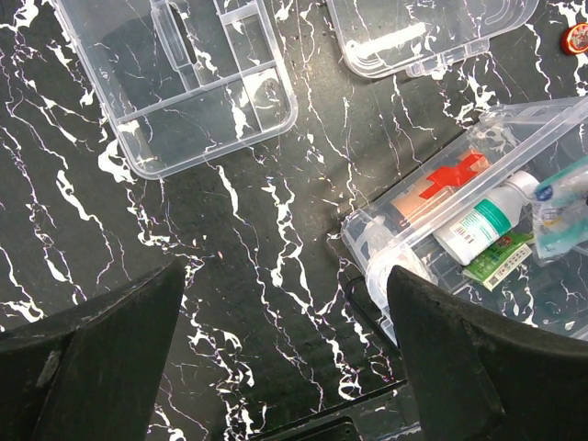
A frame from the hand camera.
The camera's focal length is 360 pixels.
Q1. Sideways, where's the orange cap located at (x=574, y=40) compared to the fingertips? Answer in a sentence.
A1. The side-to-side move that centers the gripper on the orange cap located at (x=574, y=40) is 262 mm to the right.

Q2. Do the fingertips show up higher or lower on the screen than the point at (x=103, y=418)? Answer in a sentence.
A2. The fingertips are higher in the shot.

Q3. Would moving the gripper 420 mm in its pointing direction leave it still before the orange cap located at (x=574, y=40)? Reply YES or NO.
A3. NO

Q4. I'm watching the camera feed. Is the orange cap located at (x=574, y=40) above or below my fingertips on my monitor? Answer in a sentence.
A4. In the 2D image, the orange cap located at (x=574, y=40) is above the fingertips.

